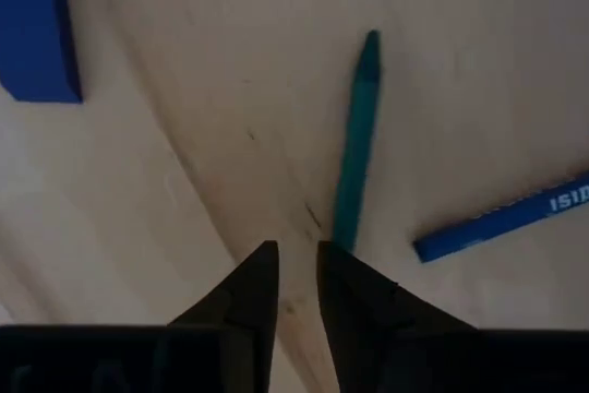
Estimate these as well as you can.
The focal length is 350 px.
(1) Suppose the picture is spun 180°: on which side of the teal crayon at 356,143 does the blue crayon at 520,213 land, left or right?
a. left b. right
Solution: a.
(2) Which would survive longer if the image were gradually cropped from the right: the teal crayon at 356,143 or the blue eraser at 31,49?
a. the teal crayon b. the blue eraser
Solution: b.
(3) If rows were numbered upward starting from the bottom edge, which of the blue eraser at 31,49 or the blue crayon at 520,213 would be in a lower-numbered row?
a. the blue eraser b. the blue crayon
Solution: b.
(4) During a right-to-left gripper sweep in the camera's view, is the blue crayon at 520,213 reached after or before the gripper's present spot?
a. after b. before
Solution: b.
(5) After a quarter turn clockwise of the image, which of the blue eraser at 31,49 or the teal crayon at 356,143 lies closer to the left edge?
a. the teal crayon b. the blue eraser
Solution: a.
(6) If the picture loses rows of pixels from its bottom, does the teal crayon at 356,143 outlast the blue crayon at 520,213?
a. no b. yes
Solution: b.
